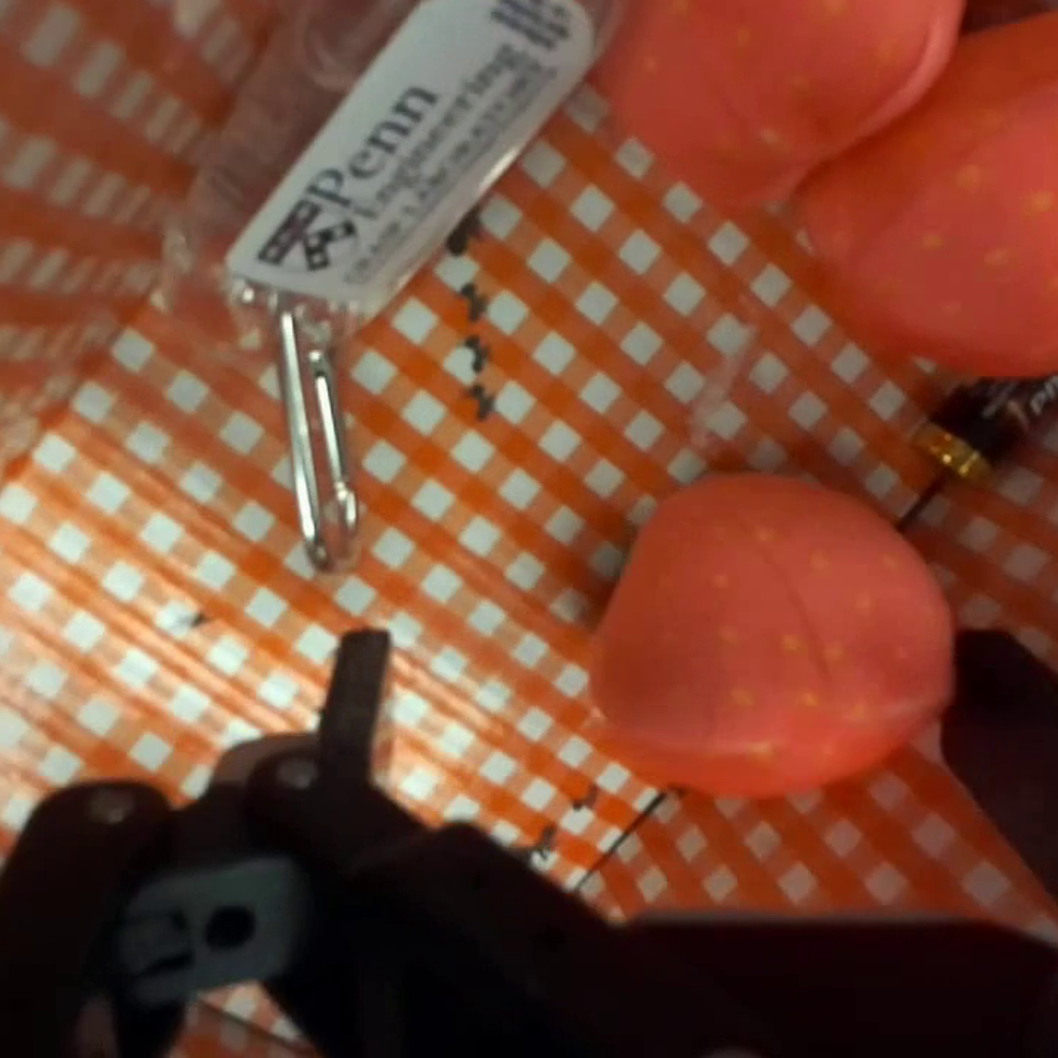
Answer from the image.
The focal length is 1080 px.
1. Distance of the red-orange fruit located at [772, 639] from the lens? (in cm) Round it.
15 cm
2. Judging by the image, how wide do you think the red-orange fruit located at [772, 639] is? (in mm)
49 mm
